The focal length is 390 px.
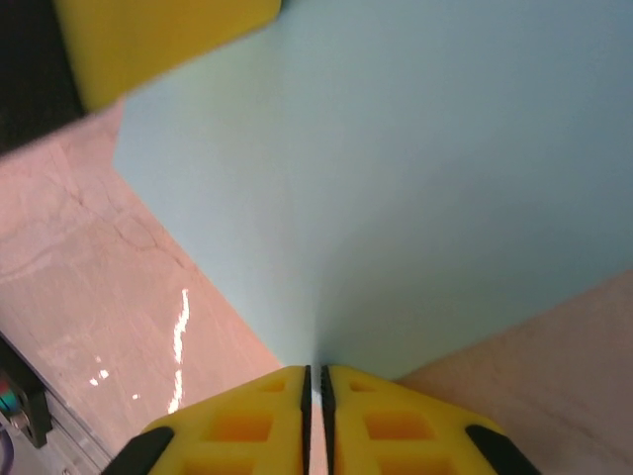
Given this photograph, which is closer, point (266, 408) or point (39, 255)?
point (266, 408)

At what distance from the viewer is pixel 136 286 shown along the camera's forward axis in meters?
0.131

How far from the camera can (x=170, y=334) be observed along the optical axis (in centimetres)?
12.9

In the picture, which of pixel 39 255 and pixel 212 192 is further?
pixel 39 255

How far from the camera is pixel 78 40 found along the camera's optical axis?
4.0 cm

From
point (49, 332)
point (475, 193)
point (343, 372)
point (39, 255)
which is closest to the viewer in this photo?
point (475, 193)

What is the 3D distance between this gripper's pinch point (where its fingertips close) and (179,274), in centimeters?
5.2

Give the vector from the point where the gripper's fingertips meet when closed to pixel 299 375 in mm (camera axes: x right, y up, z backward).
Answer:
(-4, 6, 11)

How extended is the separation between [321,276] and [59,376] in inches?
8.24

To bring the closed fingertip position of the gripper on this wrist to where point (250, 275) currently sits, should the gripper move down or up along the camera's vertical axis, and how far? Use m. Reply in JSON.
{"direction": "up", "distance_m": 0.026}

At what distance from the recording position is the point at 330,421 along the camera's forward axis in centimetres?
6.8

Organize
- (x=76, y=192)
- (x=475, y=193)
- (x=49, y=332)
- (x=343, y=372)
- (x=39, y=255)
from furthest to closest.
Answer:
(x=49, y=332) → (x=39, y=255) → (x=76, y=192) → (x=343, y=372) → (x=475, y=193)

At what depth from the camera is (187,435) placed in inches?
2.39

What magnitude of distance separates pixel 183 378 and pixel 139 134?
0.083m

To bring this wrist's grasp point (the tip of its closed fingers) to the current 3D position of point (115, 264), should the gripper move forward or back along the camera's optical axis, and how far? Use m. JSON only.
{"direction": "forward", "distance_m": 0.041}

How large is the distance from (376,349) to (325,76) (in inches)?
2.17

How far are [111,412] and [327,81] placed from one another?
19.4cm

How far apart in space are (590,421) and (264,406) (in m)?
0.054

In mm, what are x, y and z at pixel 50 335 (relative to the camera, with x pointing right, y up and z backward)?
(-136, -51, -201)

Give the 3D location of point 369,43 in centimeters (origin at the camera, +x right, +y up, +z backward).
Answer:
(0.9, 3.1, -6.2)

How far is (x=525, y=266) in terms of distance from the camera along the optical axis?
0.060 metres

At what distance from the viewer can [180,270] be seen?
11.3cm

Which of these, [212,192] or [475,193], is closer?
[475,193]

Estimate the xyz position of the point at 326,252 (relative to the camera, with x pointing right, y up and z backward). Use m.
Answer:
(0.003, -0.003, -0.081)

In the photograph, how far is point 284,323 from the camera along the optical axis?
9.6cm

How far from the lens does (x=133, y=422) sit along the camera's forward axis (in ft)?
0.579
